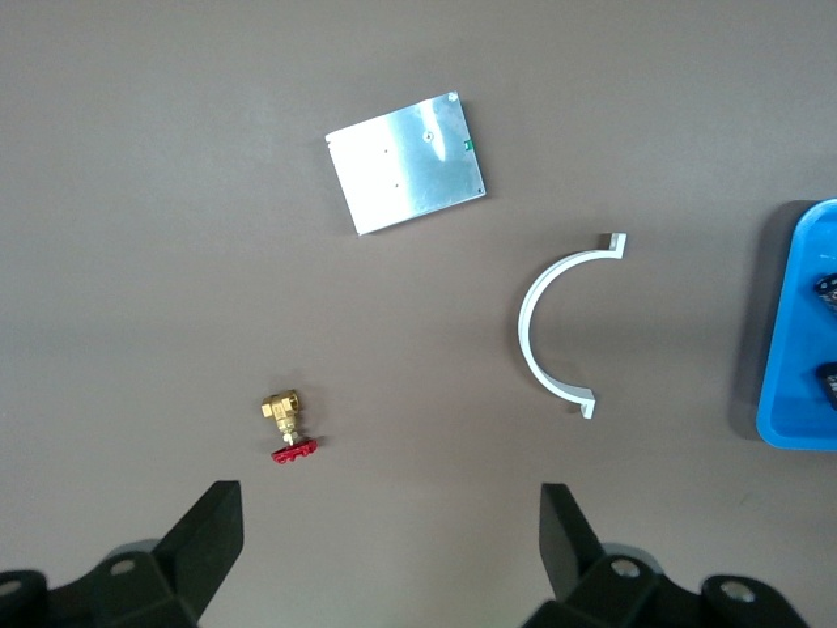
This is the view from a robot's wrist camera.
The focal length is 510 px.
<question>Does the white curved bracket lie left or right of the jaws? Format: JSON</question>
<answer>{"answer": "right"}</answer>
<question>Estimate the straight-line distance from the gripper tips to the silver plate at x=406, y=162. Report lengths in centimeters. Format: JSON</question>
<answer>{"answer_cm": 37.9}</answer>
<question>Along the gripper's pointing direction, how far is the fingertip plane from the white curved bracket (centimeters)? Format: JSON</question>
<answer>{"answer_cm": 37.8}</answer>
